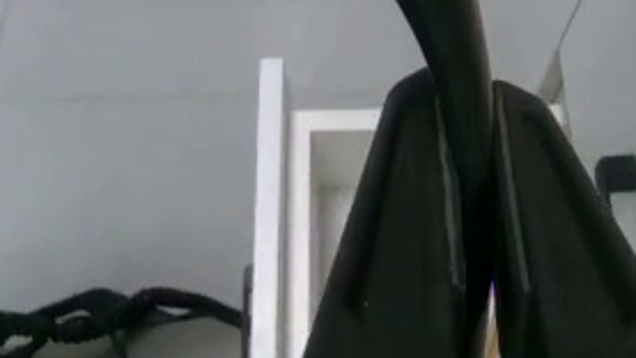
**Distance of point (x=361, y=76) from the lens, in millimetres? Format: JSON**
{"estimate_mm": 1204}

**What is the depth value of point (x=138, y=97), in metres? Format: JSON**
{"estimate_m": 1.263}

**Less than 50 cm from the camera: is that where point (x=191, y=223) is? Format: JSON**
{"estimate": false}

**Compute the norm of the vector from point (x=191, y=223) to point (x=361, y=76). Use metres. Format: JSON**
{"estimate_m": 0.346}

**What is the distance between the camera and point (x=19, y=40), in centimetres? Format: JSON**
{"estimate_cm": 132.6}

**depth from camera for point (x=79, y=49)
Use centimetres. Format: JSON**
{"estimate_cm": 130.5}

